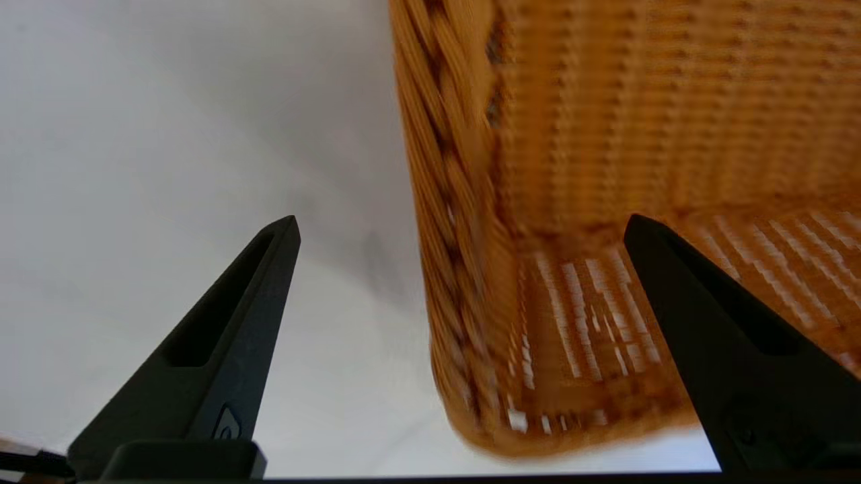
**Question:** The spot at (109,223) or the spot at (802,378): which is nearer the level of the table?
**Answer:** The spot at (109,223)

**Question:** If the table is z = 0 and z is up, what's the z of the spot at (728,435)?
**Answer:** Approx. 12.9 cm

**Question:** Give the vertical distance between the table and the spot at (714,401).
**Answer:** Approx. 12.3 cm

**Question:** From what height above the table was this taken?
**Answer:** Approx. 17.3 cm

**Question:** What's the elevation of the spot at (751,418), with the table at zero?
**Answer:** Approx. 13.1 cm

